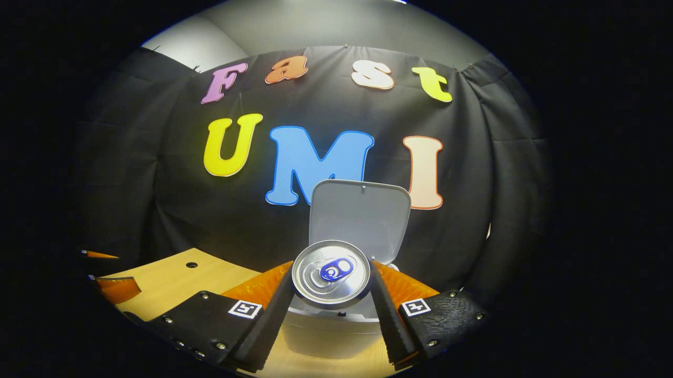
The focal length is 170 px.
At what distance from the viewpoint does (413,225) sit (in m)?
0.531

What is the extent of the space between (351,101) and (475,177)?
0.598 metres

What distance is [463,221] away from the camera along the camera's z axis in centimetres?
50.5

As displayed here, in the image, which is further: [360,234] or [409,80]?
[409,80]

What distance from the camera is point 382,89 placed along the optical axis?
0.529 metres

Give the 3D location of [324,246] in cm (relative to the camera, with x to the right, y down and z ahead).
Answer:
(-0.8, 5.3, 14.1)

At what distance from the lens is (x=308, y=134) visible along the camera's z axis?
0.540 meters

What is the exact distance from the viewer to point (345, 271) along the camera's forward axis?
0.397ft

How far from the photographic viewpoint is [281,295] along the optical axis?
0.090 metres

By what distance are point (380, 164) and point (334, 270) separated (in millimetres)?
474

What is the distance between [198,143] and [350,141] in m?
0.683

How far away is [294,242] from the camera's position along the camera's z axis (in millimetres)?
557

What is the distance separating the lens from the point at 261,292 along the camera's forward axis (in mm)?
85

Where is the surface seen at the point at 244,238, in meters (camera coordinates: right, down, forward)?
(-0.347, 0.198, 0.566)

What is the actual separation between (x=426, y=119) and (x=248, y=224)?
2.686 ft

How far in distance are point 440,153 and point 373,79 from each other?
443 millimetres

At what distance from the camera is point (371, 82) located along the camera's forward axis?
1.742ft

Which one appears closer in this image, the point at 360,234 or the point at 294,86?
the point at 360,234

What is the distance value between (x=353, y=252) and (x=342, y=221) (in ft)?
0.608

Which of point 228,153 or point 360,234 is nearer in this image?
point 360,234

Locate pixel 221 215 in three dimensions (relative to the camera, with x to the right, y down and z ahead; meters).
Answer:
(-0.455, 0.102, 0.563)
